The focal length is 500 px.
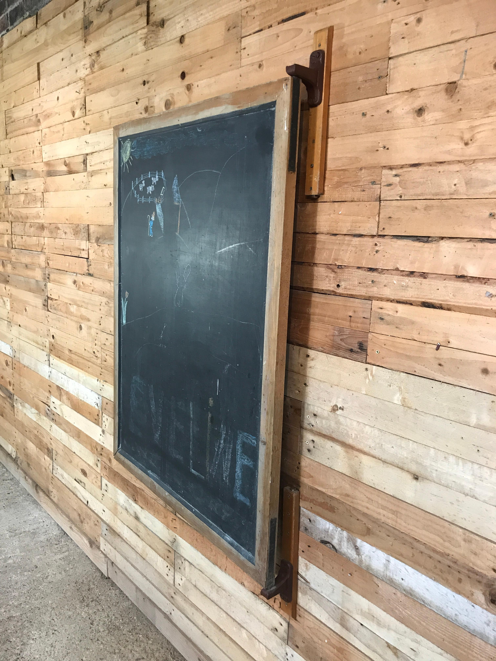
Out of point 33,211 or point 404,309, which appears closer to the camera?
point 404,309

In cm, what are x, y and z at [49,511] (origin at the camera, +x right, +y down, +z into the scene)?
(-131, 120, 332)

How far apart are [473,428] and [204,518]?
41.5 inches

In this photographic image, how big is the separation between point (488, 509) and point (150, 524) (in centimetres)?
162

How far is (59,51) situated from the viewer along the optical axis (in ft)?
8.75

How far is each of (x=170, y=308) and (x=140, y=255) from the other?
1.01 ft

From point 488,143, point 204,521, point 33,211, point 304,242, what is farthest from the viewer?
point 33,211

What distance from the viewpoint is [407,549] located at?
134cm

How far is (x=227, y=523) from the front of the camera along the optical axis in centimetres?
173

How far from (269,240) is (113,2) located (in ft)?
5.19

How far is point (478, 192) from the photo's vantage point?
1.14 metres

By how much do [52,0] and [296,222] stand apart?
87.3 inches

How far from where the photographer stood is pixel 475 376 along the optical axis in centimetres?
118

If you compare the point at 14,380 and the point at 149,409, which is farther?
the point at 14,380

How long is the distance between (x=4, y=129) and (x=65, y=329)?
1.57 m

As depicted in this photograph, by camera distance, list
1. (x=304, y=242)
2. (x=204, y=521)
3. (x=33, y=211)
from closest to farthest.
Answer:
(x=304, y=242)
(x=204, y=521)
(x=33, y=211)

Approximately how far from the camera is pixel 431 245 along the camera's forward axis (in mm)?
1229

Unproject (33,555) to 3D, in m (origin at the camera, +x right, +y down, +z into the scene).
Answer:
(-1.26, 1.32, 2.93)

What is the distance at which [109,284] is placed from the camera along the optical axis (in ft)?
7.90

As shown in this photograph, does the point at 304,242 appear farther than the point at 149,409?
No

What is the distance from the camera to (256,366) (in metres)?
1.54

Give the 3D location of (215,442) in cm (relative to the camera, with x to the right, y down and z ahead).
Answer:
(-11, 39, 174)

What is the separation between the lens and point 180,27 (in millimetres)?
1892
